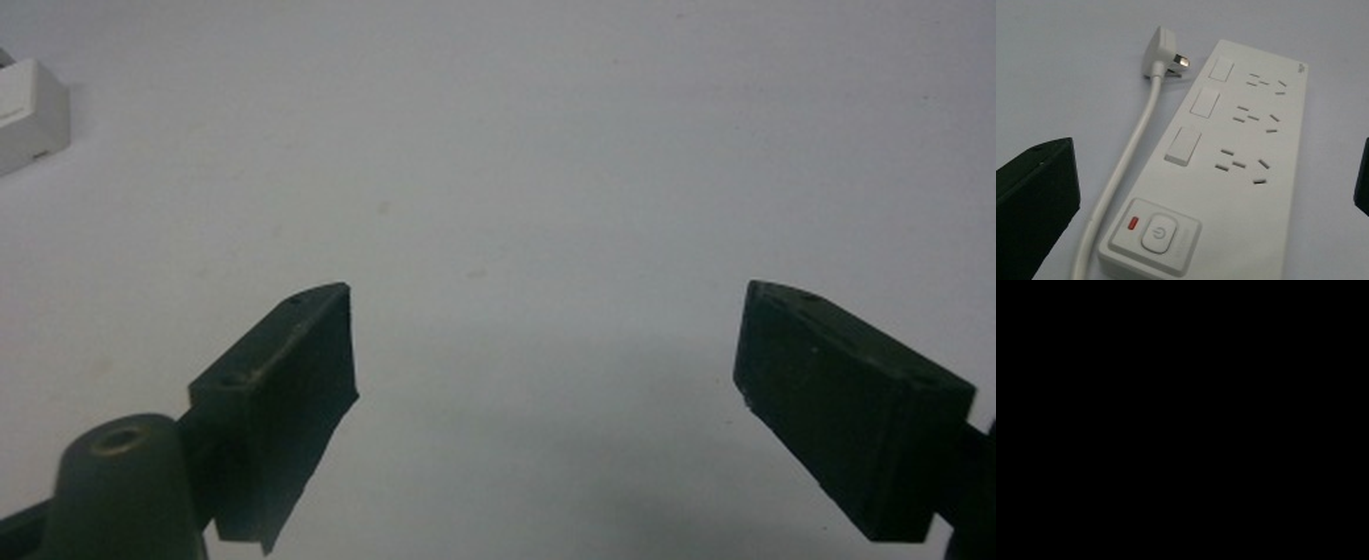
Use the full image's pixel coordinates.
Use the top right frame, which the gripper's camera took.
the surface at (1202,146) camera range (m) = 0.177
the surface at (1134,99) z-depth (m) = 0.238
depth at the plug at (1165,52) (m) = 0.232
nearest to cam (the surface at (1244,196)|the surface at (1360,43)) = surface at (1244,196)
